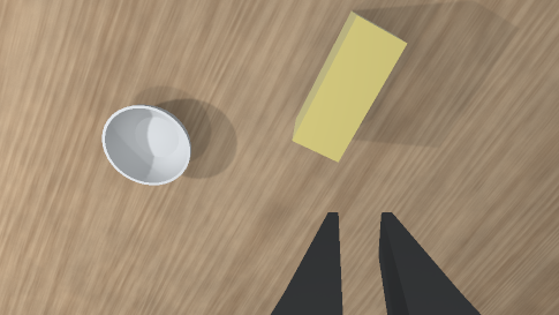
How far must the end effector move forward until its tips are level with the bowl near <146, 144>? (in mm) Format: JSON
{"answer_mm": 311}
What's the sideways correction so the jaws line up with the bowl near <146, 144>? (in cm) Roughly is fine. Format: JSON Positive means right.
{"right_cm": -22}
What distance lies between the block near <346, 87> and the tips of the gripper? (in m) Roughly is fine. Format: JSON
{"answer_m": 0.25}
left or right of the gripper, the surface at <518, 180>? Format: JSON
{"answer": "right"}
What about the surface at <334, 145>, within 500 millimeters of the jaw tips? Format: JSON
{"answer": true}
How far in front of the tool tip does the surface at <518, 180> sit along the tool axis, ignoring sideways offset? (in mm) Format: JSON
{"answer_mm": 325}
